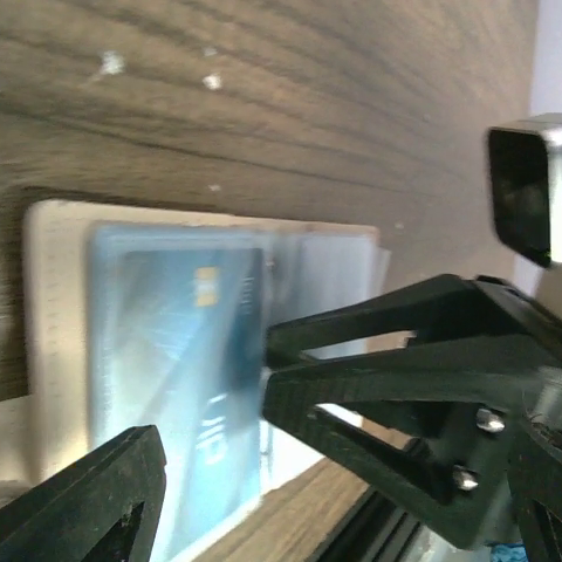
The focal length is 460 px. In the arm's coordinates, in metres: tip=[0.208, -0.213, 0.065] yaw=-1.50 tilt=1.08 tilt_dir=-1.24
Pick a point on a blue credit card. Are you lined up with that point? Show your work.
Blue credit card: at (177, 310)
Going straight down, the gripper lands at: (158, 397)
Offset right in the image ≈ 0.010 m
Offset up in the image ≈ 0.021 m
Image right, in the arm's axes = (cos(yaw), sin(yaw)) = (cos(-1.50), sin(-1.50)) = (0.071, -0.997)
Image up, in the arm's axes = (-sin(yaw), cos(yaw)) = (0.997, 0.071)
Move = offset right × image right + offset up × image up = 0.010 × (0.071, -0.997) + 0.021 × (0.997, 0.071) = (0.022, -0.008) m
New position = tip + move = (0.208, -0.213) + (0.022, -0.008) = (0.230, -0.221) m
Length of the move = √(0.022² + (-0.008)²) = 0.023 m
Lined up (within 0.02 m)? 0.023 ≥ 0.02, so no
